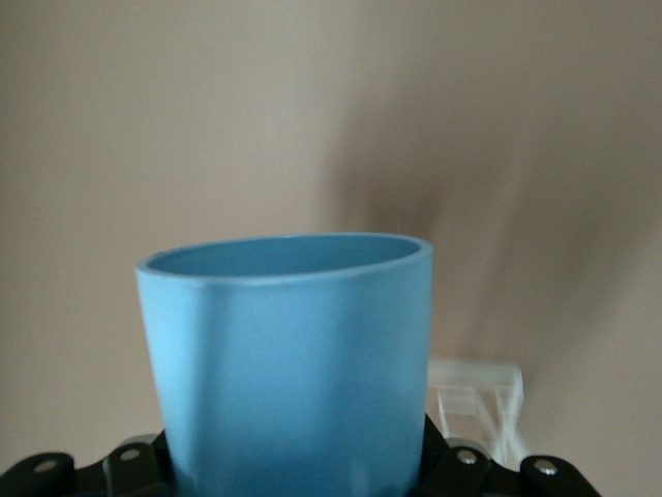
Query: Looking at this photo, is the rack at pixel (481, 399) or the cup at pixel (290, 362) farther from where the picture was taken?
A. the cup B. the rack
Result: B. the rack
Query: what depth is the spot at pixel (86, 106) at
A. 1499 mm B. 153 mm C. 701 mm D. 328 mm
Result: D. 328 mm
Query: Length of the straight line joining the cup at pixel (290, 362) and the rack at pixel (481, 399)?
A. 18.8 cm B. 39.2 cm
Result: B. 39.2 cm
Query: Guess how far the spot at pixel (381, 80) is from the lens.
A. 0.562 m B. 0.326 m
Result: B. 0.326 m
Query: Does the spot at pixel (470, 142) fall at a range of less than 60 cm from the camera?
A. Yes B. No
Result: A. Yes
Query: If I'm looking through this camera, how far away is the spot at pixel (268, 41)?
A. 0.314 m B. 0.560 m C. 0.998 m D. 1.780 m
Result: A. 0.314 m
